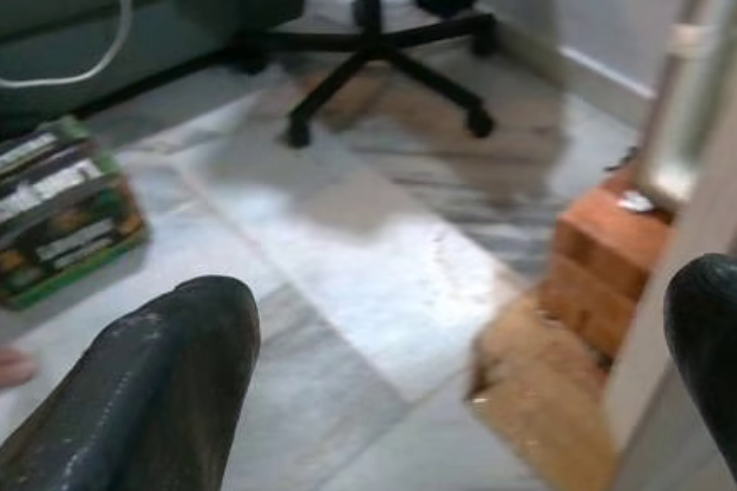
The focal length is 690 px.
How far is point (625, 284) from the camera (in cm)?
87.6
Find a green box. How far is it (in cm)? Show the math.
Position in the image: (37, 206)
Edges: (3, 144), (70, 283)
Span in the image = √((70 − 3)² + (283 − 144)²) = 154 px
Physical span ≈ 23.0 cm
Distance from the camera = focal length × physical span / span in the image = 690 × 23.0 / 154 = 103.1 cm
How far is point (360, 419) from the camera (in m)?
0.909
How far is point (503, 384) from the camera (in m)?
0.941
